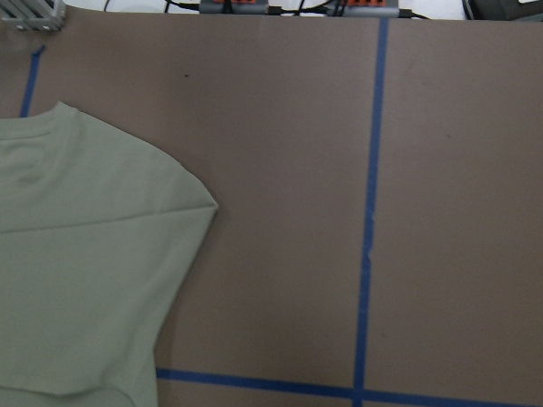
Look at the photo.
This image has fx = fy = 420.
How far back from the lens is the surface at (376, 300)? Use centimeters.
41.6 cm
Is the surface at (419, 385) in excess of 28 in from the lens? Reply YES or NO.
NO
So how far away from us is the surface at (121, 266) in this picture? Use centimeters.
44.6 cm
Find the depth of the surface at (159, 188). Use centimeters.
45.7 cm
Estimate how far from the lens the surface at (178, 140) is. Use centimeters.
46.5 cm
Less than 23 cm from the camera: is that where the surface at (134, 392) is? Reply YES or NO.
NO
